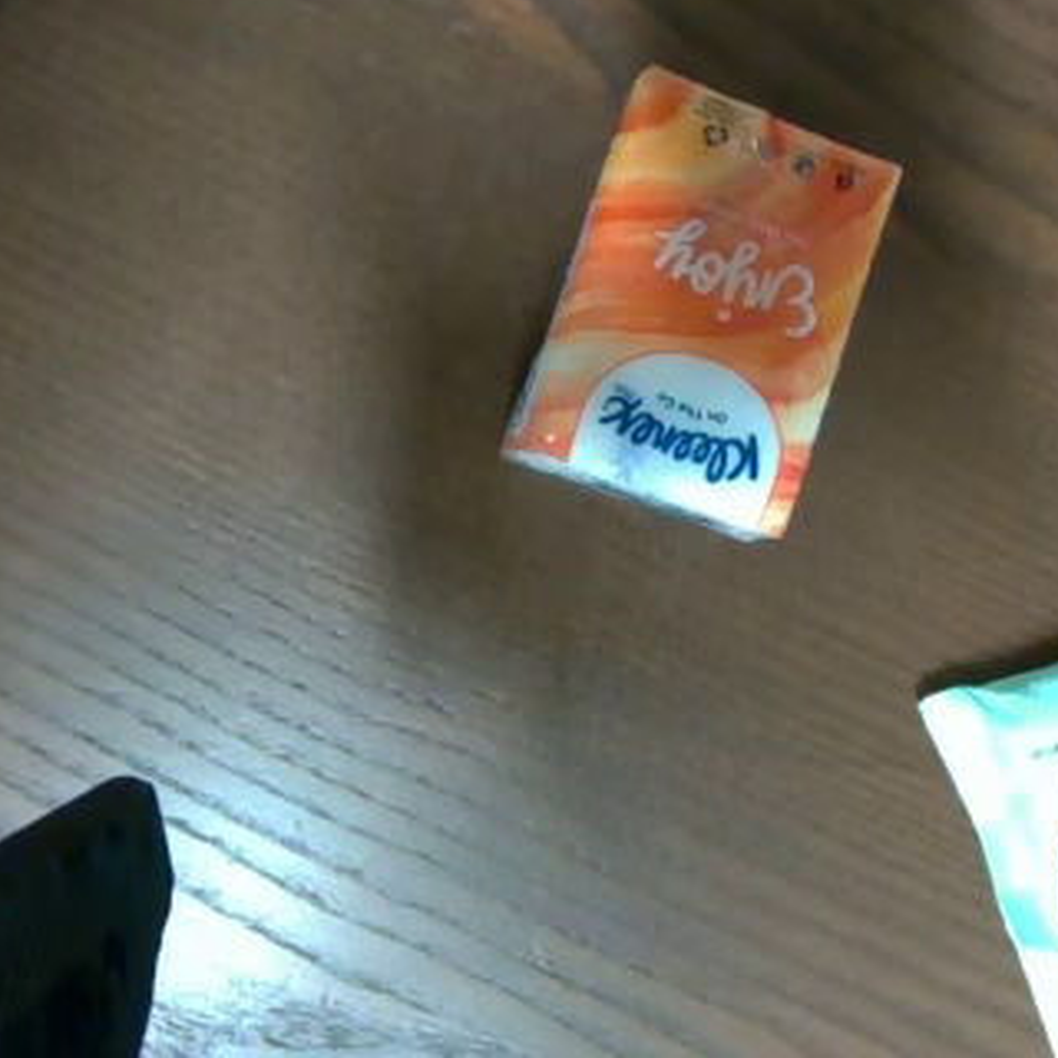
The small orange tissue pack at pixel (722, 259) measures 2 inches across.
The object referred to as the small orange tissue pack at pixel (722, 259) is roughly 3 inches long.
